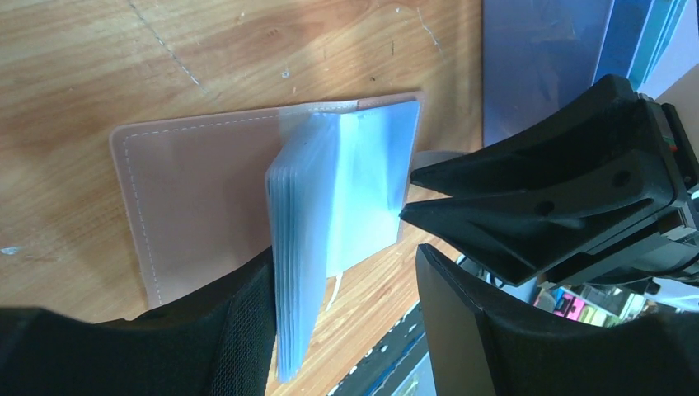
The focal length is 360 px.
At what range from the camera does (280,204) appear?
11.7 centimetres

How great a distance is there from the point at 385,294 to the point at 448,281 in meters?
0.20

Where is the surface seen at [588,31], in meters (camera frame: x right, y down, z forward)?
(0.124, -0.091, 0.188)

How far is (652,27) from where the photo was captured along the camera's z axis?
0.29 m

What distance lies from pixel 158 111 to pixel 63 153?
2.8 cm

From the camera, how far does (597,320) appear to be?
13.130 feet

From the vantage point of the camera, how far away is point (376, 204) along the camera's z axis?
219 millimetres

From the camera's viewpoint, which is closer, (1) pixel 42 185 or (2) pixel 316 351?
(1) pixel 42 185

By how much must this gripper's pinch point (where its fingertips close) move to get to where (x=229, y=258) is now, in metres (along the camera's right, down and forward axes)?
(-0.055, 0.007, 0.008)

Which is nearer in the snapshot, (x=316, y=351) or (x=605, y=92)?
(x=605, y=92)

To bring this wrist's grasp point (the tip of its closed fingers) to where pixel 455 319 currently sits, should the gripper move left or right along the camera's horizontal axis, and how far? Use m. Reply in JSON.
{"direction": "right", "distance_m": 0.026}

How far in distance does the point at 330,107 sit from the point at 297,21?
0.129 feet

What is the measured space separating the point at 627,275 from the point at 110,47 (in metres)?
0.26

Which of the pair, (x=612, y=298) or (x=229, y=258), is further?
(x=612, y=298)

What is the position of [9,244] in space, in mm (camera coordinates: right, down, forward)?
(-99, 12, 100)

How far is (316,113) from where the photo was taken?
16.0 cm

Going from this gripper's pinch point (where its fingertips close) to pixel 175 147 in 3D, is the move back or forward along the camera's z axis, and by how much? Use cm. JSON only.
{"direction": "back", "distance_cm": 2.7}

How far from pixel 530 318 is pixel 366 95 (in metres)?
0.14

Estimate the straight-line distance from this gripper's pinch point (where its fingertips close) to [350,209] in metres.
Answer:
0.06

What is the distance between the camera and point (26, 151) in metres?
0.10

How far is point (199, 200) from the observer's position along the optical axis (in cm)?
13.6

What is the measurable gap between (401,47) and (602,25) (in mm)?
104

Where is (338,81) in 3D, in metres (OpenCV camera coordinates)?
(-0.008, -0.055, 0.162)

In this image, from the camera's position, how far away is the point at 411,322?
357 mm

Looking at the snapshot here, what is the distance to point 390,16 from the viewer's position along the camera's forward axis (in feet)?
0.55

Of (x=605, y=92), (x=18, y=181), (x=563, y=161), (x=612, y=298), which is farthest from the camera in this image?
(x=612, y=298)

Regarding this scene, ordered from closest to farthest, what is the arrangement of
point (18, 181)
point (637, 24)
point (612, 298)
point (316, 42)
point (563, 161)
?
point (18, 181) < point (316, 42) < point (563, 161) < point (637, 24) < point (612, 298)
